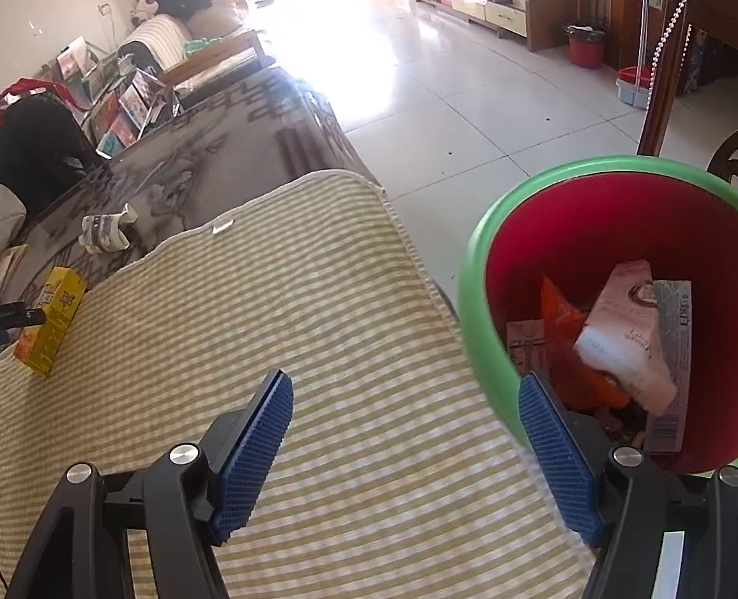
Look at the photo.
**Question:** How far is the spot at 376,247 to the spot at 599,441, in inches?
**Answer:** 9.9 inches.

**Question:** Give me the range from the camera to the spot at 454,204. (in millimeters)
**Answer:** 1345 millimeters.

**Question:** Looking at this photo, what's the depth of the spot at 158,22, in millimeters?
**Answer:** 1792 millimeters.

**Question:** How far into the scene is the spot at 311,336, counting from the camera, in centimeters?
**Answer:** 28.2 centimeters.

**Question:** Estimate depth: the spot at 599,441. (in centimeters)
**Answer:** 7.5 centimeters.

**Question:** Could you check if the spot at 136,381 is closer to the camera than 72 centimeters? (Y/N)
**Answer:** Y.

